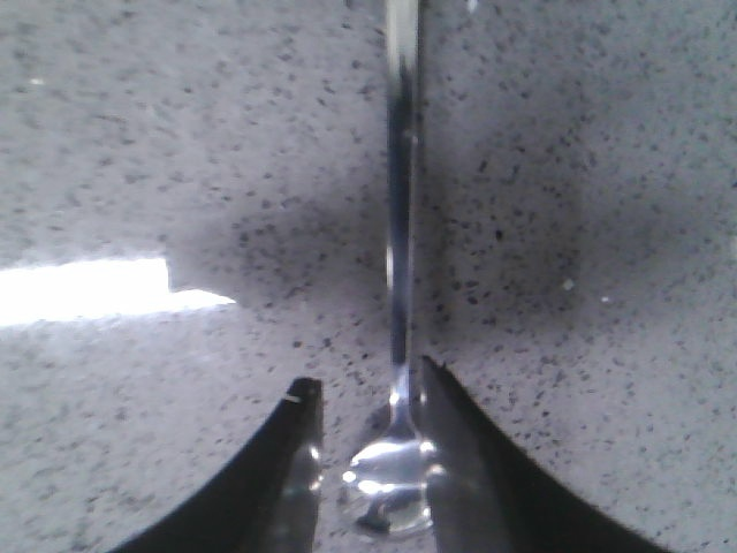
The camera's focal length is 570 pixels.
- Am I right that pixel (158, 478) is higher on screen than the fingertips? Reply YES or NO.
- NO
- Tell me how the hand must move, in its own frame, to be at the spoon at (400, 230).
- right by 7 mm, up by 22 mm and forward by 58 mm
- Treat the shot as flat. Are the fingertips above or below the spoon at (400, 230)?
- below
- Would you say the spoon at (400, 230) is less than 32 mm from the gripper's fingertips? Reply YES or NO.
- NO
